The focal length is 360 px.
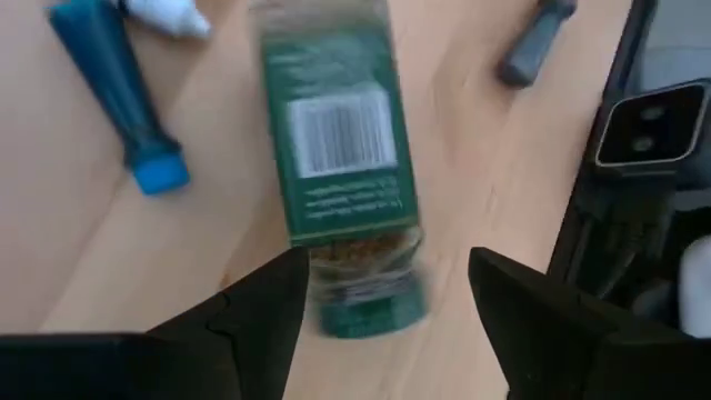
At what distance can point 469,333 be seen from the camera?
0.571 ft

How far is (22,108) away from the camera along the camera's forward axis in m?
0.118

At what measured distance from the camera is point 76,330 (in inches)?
4.74

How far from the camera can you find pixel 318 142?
103mm

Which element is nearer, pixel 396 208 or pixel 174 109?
pixel 396 208

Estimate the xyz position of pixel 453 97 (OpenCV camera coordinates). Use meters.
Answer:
(0.047, -0.052, 0.176)

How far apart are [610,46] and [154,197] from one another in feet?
0.855

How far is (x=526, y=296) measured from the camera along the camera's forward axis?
0.077m

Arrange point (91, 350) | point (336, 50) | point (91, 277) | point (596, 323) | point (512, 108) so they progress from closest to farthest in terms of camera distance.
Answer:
point (91, 350) → point (596, 323) → point (336, 50) → point (91, 277) → point (512, 108)

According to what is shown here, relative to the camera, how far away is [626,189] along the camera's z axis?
0.181 meters

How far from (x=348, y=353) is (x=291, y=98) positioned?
0.354 ft

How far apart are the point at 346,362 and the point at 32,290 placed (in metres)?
0.115

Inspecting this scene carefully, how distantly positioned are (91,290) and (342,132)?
0.103m

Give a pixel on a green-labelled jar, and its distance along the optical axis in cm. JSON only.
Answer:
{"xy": [347, 167], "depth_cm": 10.4}

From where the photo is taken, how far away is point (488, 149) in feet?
0.597

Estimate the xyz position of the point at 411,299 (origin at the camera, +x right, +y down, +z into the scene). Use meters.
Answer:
(0.018, 0.032, 0.120)

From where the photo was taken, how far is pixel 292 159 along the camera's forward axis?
0.103m

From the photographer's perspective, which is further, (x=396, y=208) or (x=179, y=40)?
(x=179, y=40)
